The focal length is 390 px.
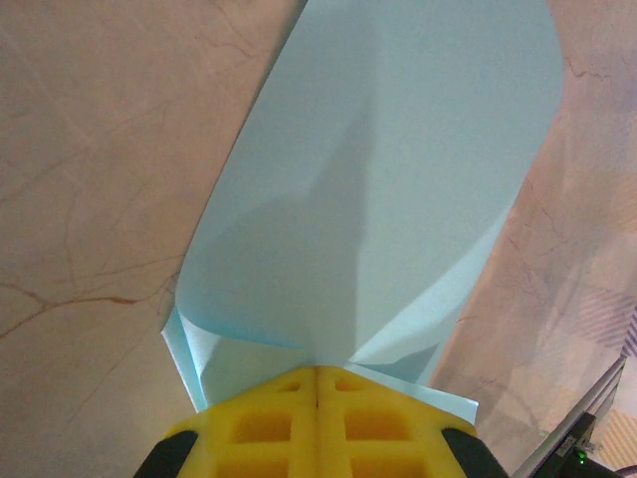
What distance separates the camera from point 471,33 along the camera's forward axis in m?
0.104

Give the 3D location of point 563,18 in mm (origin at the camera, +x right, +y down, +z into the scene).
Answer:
(92, -82, 142)

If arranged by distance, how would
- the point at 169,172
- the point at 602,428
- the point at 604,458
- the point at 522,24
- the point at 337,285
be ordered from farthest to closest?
the point at 604,458 > the point at 602,428 > the point at 522,24 > the point at 337,285 > the point at 169,172

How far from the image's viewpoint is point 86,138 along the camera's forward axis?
0.052 meters

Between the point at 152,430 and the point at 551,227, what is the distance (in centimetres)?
19.6

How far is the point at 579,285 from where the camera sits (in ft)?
0.859

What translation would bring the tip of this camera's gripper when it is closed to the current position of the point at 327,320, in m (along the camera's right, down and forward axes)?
(0.003, -0.016, 0.000)

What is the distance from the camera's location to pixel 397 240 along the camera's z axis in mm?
104

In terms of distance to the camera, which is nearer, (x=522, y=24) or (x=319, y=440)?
(x=319, y=440)

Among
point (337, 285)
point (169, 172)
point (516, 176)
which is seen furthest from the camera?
point (516, 176)

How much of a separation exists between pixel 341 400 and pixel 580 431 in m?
0.441

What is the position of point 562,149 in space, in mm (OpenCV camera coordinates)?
(114, -41, 176)

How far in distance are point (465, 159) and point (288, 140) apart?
6.6 cm

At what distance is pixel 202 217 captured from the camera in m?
0.066

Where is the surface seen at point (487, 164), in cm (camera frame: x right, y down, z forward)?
(5.7, -2.5, 12.6)

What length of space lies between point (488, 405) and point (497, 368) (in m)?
0.021

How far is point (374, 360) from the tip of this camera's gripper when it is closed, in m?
0.024

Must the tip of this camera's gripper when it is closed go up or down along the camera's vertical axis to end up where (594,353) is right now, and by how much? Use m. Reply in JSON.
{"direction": "down", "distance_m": 0.073}

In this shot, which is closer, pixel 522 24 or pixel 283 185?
pixel 283 185

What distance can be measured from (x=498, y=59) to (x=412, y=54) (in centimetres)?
4.3

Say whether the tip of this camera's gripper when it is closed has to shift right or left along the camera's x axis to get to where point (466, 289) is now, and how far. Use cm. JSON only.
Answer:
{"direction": "right", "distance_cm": 5.3}

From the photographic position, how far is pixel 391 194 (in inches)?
3.84

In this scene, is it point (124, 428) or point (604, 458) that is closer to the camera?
point (124, 428)

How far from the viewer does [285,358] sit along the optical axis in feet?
0.285

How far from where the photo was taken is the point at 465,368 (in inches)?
6.29

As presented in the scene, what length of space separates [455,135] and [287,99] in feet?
0.197

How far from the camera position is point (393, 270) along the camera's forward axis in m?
0.106
